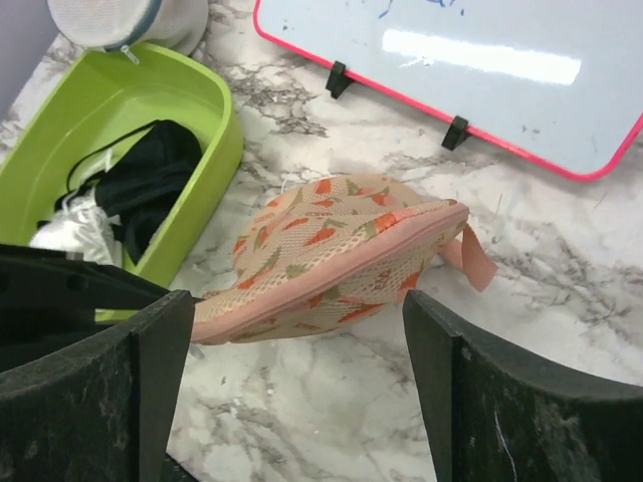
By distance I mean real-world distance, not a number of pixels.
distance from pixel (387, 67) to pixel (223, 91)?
Measured in 3D, the distance from pixel (387, 67) to pixel (223, 91) is 16.9cm.
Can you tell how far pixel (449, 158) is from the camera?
From where the picture was taken, pixel (449, 158) is about 43.7cm away.
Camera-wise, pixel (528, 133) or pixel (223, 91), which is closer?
Of pixel (223, 91) and pixel (528, 133), the one nearer the lens is pixel (528, 133).
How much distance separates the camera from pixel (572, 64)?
Pixel (572, 64) appears at a camera distance of 35.4cm.
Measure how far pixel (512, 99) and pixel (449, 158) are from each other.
A string stretched from pixel (512, 99) to pixel (449, 158) would measure 7.9cm.
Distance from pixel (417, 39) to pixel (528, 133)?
The straight-line distance between pixel (528, 133) and pixel (417, 39) is 13.8cm.
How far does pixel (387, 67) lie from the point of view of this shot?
From the look of it, pixel (387, 67) is 44.0cm from the camera.
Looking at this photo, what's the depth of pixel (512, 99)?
The depth at pixel (512, 99) is 38.2cm.
